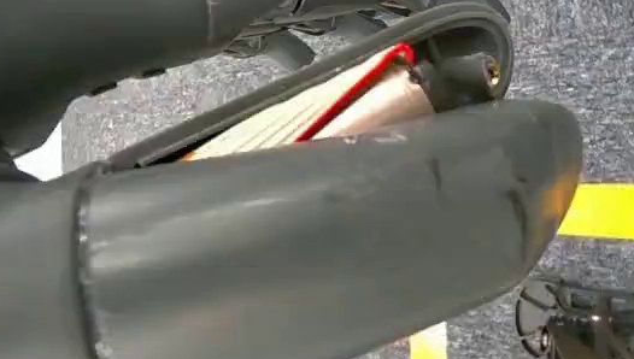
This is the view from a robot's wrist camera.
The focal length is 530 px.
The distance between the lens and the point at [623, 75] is 51 cm.
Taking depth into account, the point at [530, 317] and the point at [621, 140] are 22 cm apart.
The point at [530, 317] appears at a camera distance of 58 cm.
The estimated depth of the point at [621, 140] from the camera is 51 cm.
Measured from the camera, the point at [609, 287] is 53 cm away.
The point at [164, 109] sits 114 cm from the camera.
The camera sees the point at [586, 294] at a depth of 54 cm.
